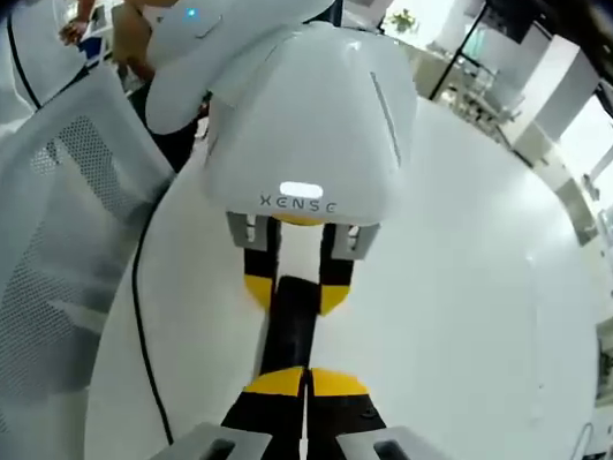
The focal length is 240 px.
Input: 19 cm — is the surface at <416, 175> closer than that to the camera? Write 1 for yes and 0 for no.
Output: 0
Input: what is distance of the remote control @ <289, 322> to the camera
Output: 18.9 cm
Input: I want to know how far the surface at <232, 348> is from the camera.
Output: 18.3 cm
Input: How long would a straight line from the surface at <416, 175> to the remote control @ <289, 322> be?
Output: 28.2 cm
